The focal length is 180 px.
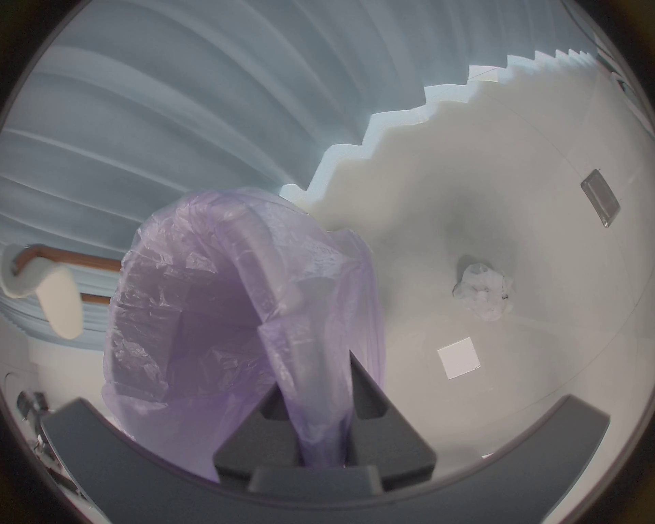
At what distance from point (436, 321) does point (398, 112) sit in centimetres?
57.3

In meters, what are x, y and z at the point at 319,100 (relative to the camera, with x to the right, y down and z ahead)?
(-0.020, -0.388, 0.330)

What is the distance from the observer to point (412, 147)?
37.3 cm

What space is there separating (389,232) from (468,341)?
0.278 metres

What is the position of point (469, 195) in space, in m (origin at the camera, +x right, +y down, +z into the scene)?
(0.295, -0.138, 0.290)

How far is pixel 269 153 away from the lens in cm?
38.4

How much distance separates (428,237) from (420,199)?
0.090 metres

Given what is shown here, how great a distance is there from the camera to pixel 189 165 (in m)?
0.339

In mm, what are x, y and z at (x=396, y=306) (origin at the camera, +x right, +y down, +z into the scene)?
(145, 93, 350)

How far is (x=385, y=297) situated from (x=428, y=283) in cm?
9.5

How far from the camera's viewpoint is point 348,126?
39.5cm

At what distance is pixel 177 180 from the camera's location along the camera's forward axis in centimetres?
33.0

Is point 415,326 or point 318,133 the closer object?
point 415,326

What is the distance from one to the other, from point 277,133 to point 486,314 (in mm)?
595

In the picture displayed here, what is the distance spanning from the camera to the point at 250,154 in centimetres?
39.3

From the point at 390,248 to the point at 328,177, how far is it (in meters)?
0.304

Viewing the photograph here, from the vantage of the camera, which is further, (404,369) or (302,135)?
(302,135)

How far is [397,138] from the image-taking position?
39.8 cm

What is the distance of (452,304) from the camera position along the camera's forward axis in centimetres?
28.7

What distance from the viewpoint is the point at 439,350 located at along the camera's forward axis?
283 mm

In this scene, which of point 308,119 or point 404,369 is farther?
point 308,119
